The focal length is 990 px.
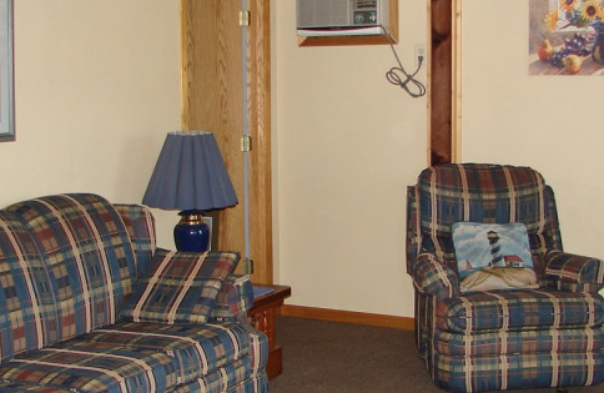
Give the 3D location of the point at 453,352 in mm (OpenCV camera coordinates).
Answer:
(668, 687, 4347)

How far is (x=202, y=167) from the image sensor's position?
4.61 metres

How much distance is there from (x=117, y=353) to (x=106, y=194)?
128 centimetres

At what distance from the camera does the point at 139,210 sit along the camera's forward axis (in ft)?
14.4

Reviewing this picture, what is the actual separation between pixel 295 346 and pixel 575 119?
192cm

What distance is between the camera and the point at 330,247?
592 centimetres

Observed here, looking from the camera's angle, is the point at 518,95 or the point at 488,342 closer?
the point at 488,342

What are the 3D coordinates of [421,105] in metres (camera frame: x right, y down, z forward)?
(0.67, -0.51, 5.57)

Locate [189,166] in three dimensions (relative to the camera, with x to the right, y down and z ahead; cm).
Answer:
(-52, -14, 459)

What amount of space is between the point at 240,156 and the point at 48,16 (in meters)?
1.77

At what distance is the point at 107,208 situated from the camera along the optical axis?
14.2 ft

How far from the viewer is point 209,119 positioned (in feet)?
19.4

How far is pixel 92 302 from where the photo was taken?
403 centimetres

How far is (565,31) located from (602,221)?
1.02 meters

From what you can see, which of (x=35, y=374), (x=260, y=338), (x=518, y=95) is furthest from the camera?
(x=518, y=95)

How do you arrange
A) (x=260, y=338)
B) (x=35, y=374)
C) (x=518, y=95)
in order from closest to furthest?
(x=35, y=374) → (x=260, y=338) → (x=518, y=95)

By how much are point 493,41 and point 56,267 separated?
107 inches

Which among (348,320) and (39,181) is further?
(348,320)

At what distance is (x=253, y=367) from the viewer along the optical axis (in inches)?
162

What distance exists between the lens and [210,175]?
15.2 feet

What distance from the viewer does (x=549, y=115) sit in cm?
528

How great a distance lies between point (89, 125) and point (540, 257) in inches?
89.5

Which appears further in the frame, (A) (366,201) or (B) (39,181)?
(A) (366,201)
